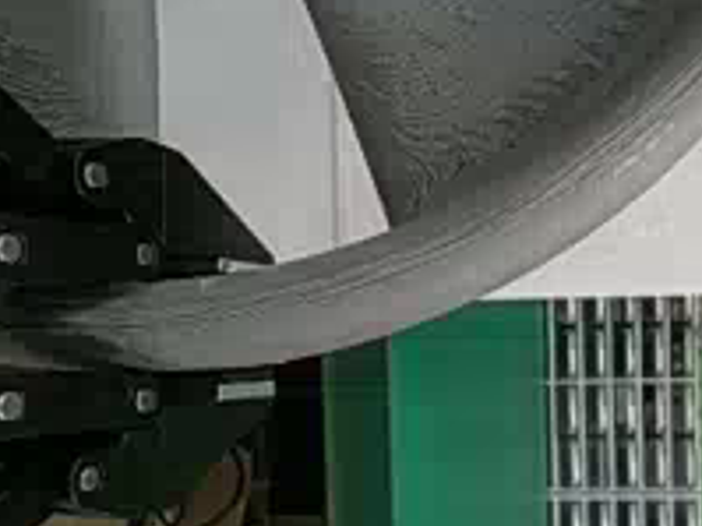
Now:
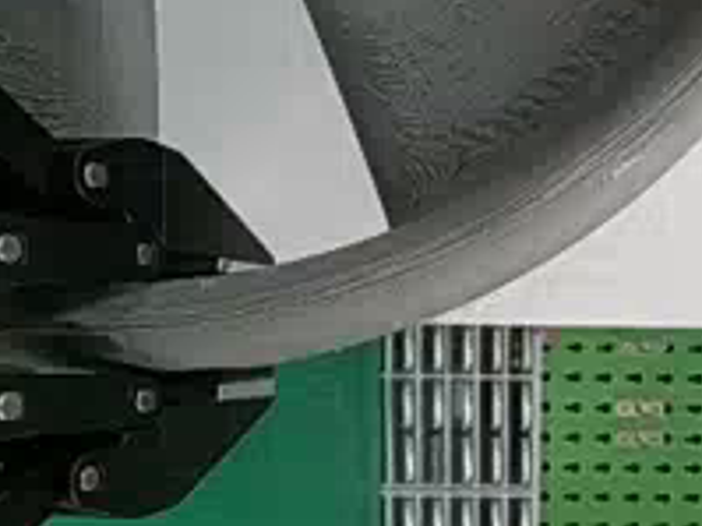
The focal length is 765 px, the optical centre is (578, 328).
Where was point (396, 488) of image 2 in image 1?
[562, 492]
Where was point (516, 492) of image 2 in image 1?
[682, 494]
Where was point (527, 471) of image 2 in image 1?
[691, 473]
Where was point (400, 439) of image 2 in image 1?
[565, 444]
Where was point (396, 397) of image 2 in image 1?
[561, 402]
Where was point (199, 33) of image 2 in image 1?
hidden
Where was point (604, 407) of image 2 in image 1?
out of view
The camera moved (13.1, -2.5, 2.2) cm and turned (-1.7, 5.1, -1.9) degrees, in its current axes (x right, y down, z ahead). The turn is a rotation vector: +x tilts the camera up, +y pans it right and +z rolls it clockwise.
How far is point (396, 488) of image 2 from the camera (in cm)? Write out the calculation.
Same point in image 1: (562, 492)
Lens distortion: small
With the camera's turn undone = (562, 492) rotated by (1.7, -5.1, 1.9) degrees = (489, 468)
Parallax in x = 489 - 396 = 93 px
Pixels from centre = 489 - 578 = -89 px
Depth = (focal length * move right - pixels from centre * move ahead) / parallax = (765 * 13.1 - (-89) * 2.2) / 93 = (10021.5 - (-195.8)) / 93 = 10217.3 / 93 = 109.9 cm
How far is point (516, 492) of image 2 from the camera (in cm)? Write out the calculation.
Same point in image 1: (682, 494)
Lens distortion: small
With the camera's turn undone = (682, 494) rotated by (1.7, -5.1, 1.9) degrees = (608, 471)
Parallax in x = 608 - 516 = 92 px
Pixels from centre = 608 - 578 = 30 px
Depth = (focal length * move right - pixels from centre * move ahead) / parallax = (765 * 13.1 - 30 * 2.2) / 92 = (10021.5 - 66) / 92 = 9955.5 / 92 = 108.2 cm
